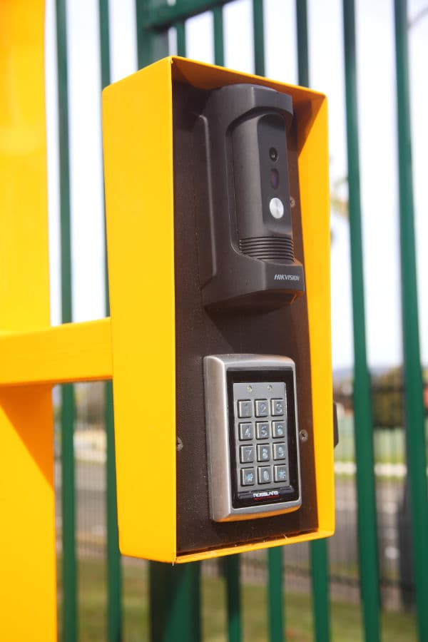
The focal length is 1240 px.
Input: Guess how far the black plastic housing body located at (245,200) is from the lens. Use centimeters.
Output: 89.6 cm
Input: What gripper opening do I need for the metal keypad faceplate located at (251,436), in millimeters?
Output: 66 mm
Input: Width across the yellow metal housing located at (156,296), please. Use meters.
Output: 0.158 m
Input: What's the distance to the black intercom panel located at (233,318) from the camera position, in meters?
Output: 0.928 m
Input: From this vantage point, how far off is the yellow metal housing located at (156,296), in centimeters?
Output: 88.7 cm
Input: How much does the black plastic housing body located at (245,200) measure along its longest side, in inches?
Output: 6.4 in
